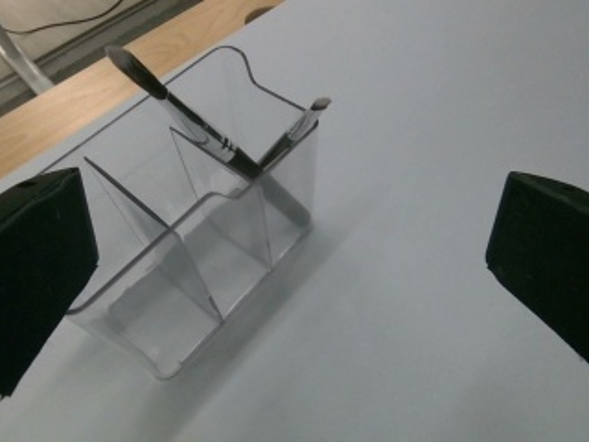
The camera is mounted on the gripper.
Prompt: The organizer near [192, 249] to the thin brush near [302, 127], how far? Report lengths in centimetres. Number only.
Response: 7.9

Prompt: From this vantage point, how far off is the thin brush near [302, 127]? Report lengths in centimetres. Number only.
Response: 18.7

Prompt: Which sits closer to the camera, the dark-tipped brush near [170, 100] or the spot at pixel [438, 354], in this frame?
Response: dark-tipped brush near [170, 100]

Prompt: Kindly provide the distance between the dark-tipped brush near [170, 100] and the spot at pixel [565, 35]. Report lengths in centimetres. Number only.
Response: 34.8

